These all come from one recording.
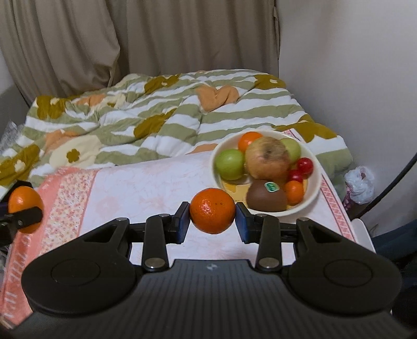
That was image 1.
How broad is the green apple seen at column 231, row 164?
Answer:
5.1 cm.
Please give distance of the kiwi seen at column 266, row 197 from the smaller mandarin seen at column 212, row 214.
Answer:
16.5 cm.
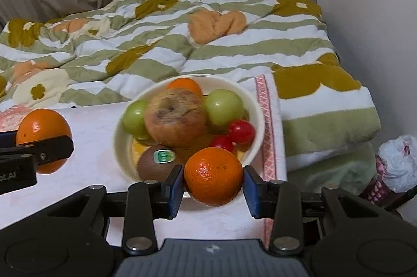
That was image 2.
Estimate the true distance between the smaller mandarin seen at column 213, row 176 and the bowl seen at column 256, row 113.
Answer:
20.0 cm.
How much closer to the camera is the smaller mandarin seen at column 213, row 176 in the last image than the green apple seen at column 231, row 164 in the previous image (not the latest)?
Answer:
18.9 cm.
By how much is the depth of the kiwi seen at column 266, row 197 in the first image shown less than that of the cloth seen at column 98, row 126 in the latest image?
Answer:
11.2 cm.
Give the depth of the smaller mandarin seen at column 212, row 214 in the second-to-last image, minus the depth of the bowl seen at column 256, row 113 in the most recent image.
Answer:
-19.1 cm.
